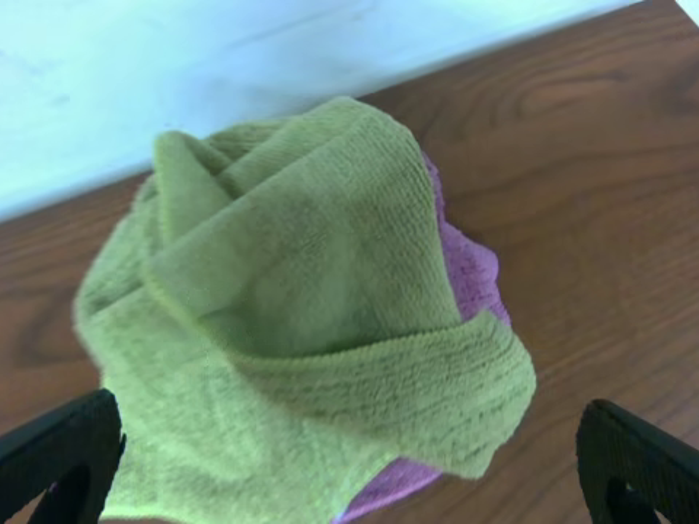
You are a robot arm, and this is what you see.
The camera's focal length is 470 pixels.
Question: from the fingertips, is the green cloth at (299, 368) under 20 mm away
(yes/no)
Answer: No.

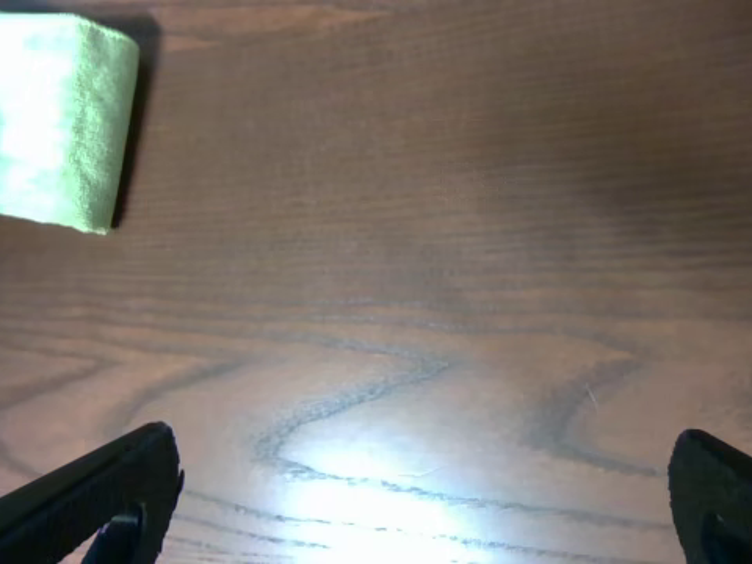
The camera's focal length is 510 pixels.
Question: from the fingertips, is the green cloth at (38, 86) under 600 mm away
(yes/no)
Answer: Yes.

